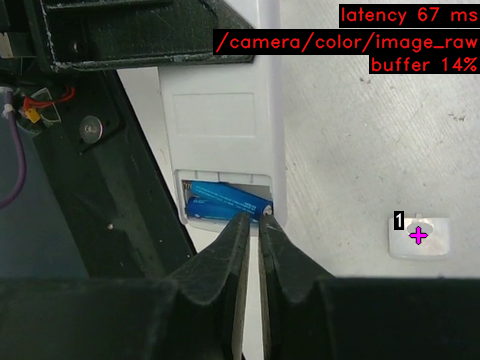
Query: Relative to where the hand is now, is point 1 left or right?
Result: Right.
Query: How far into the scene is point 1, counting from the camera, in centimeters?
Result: 29.6 cm.
